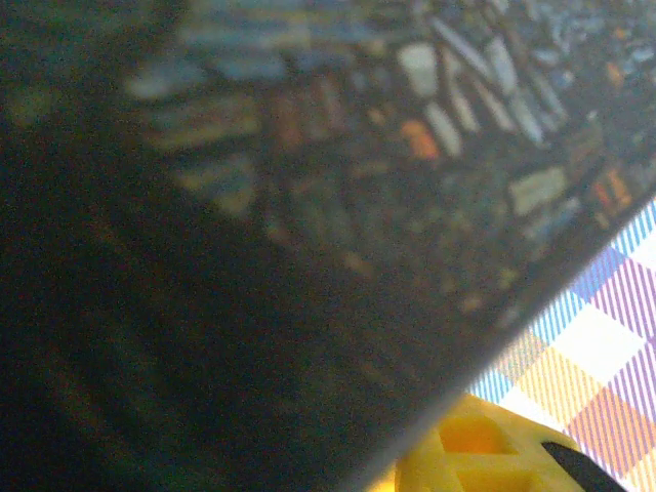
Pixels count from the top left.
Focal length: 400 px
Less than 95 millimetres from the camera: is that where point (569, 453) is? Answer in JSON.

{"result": true}

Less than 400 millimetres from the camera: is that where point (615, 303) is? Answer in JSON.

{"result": false}

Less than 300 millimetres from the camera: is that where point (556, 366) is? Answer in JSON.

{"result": false}

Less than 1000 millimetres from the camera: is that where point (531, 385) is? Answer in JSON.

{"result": true}

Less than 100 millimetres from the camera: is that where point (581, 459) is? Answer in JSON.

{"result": true}

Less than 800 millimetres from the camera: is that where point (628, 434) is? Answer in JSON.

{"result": true}

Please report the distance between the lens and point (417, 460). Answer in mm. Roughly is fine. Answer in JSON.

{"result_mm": 58}

